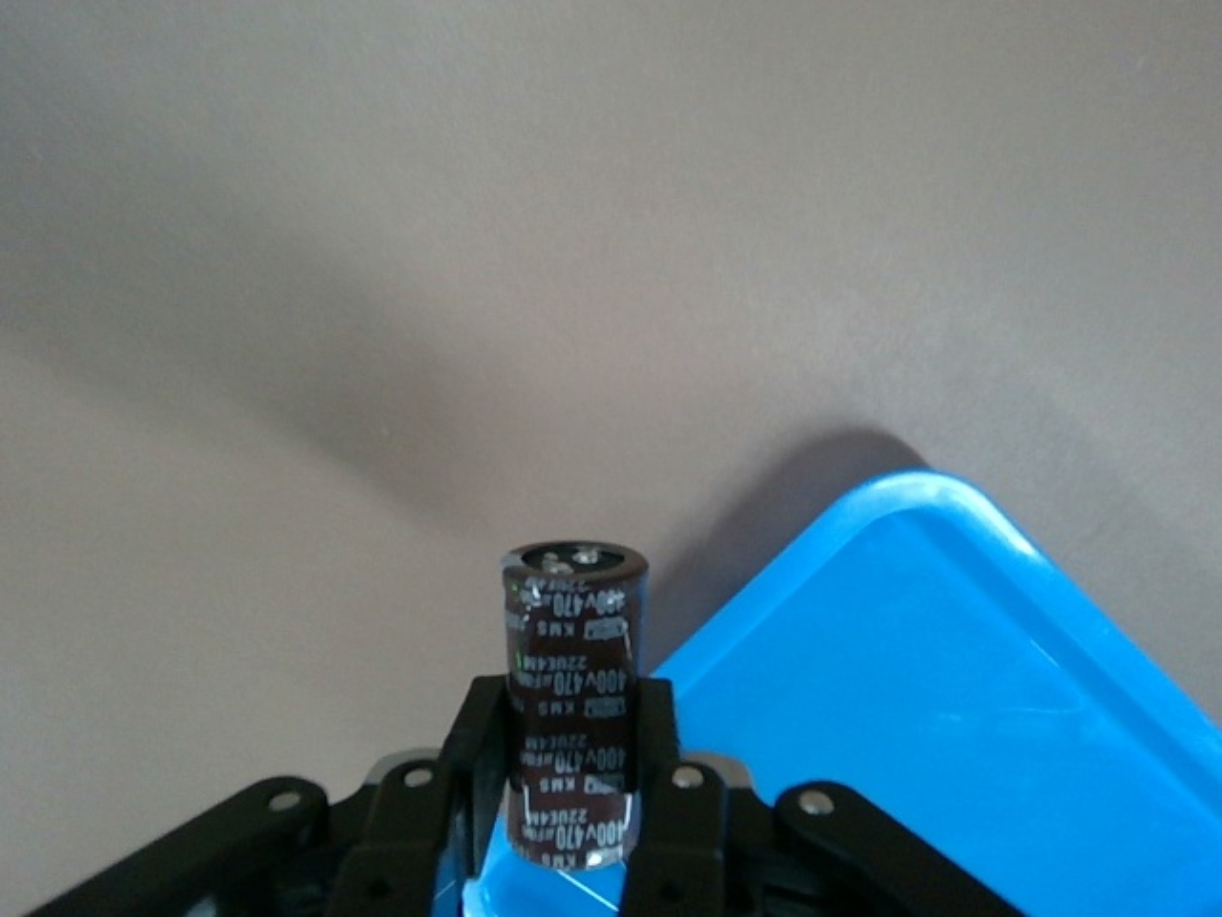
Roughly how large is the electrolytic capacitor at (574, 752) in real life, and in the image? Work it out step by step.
True span ≈ 6.5 cm
Endpoints: (574, 541), (574, 870)
Apparent span = 870 - 541 = 329 px
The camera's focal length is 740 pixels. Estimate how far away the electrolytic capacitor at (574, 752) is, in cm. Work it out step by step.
Distance from the camera = focal length × true span / apparent span = 740 × 6.5 / 329 = 14.6 cm
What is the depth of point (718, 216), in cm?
24.2
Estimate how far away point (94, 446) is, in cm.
26.0
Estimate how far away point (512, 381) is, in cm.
25.8
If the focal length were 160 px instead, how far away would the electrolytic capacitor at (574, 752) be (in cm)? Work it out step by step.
Distance from the camera = focal length × true span / apparent span = 160 × 6.5 / 329 = 3.2 cm
